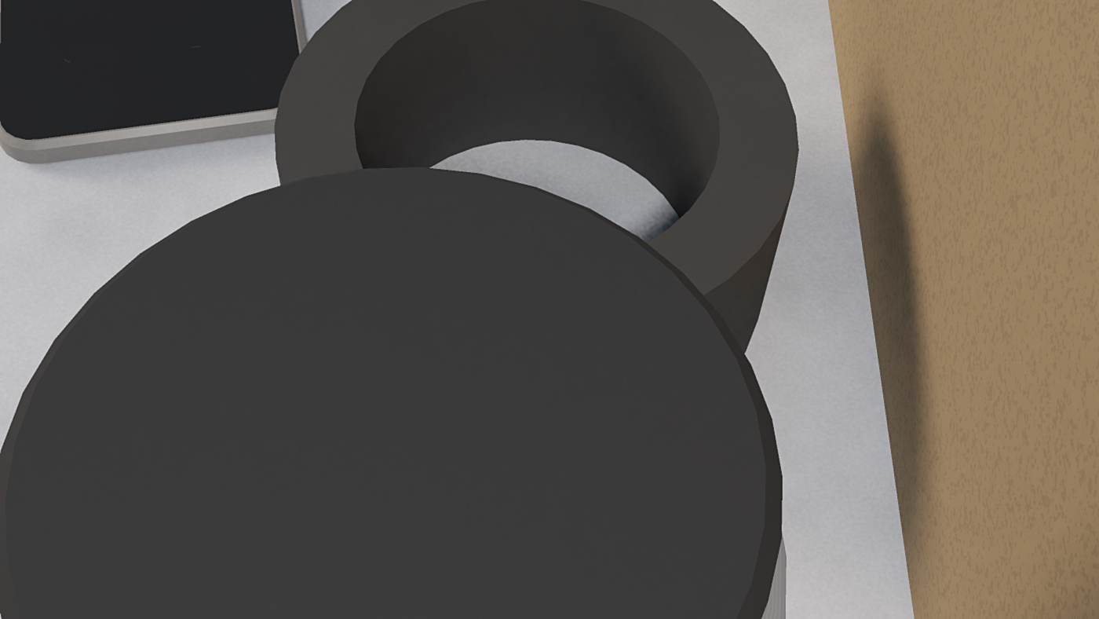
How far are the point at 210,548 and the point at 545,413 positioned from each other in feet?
0.12

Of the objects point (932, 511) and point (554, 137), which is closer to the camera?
point (932, 511)

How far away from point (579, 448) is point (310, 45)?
0.616 feet

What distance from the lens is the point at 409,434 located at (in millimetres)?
142

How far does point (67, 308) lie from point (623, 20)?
0.14 m

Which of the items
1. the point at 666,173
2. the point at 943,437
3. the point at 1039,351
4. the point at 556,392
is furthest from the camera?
the point at 666,173

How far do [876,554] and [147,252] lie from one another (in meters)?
0.19

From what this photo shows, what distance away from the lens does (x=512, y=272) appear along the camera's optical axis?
154 mm

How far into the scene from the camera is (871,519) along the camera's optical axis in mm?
300

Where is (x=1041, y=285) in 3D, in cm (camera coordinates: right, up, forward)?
(7.7, 0.4, 22.2)

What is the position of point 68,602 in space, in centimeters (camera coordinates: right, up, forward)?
(-4.4, -2.7, 13.1)

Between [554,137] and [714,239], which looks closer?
[714,239]

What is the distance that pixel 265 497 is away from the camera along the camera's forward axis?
0.14 meters

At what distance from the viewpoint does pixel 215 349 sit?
0.15m

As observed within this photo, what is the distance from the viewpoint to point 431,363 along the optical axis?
14.7 centimetres

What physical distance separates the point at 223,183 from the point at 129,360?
0.21 m

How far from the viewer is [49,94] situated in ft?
1.15

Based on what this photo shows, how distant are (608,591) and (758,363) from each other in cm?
19.3

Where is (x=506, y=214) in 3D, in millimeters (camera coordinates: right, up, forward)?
(-5, 11, 159)

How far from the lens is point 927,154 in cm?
28.8

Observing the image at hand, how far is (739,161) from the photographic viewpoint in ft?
0.96

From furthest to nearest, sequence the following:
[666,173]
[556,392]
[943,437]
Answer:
[666,173]
[943,437]
[556,392]
